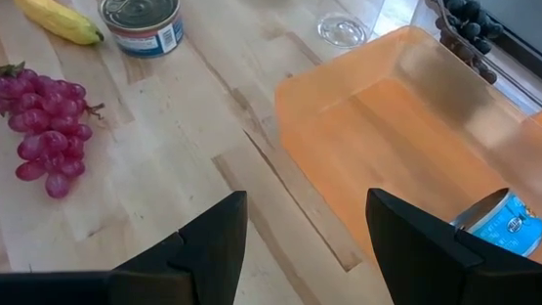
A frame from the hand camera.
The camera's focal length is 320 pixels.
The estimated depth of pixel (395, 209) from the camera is 88 mm.
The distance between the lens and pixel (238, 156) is 315 mm.
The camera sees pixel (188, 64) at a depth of 373 mm.
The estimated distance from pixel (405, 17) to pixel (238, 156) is 319 mm.
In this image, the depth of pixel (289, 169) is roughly 310 mm.
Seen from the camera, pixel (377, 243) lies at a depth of 100 mm.
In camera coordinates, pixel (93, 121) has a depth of 327 mm.
